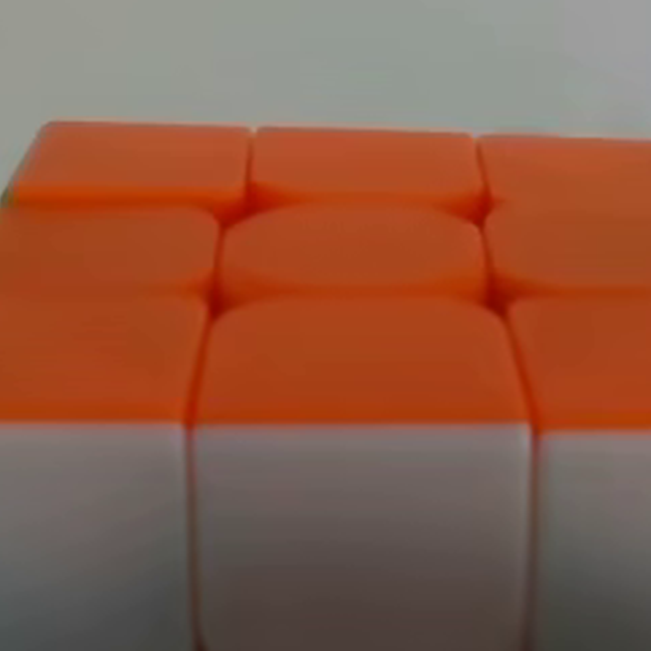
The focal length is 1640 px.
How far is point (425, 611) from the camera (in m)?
0.086
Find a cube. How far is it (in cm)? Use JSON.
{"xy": [363, 422], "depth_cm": 8.2}
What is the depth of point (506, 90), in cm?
25.9
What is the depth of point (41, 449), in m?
0.082
